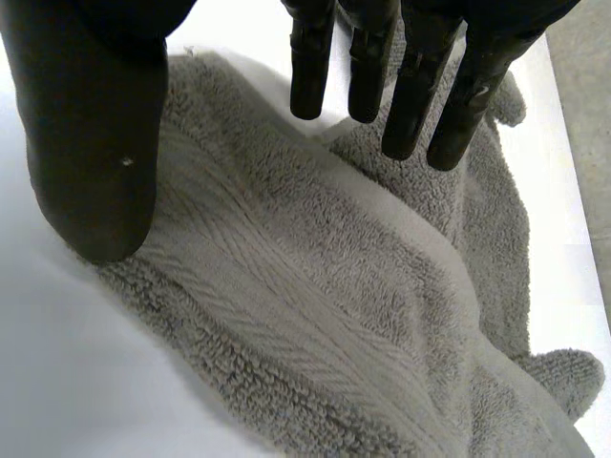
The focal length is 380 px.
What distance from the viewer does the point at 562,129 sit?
60.0cm

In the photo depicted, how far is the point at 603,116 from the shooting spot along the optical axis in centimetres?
57.9

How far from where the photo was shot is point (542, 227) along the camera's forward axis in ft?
1.455

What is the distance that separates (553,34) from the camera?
2.208 feet

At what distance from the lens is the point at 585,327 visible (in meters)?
0.451

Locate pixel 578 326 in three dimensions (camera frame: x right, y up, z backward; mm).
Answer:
(323, -118, -436)

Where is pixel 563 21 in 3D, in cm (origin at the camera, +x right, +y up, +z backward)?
(46.7, 36.5, -66.5)

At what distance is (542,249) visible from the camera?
427 mm

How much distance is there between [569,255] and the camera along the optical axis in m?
0.477

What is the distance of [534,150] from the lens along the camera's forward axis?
494 mm

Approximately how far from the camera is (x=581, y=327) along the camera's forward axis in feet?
1.458
